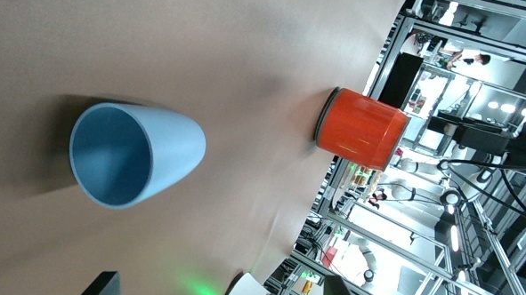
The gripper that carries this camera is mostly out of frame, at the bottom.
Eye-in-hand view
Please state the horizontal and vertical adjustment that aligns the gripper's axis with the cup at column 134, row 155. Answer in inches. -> left 3.6 / up 2.2
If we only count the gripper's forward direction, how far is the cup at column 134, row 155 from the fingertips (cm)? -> 15.9
